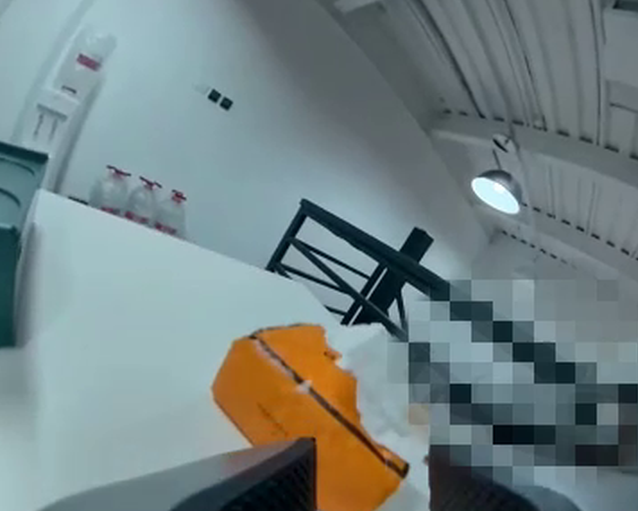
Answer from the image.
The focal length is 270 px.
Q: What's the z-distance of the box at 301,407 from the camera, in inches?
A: 6.6 in
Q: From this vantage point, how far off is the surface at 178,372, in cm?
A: 22.5 cm
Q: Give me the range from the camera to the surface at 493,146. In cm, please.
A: 252.3 cm
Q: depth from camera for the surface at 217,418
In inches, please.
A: 7.7 in
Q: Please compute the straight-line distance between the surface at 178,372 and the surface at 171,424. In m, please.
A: 0.061 m
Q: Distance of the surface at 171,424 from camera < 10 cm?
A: no
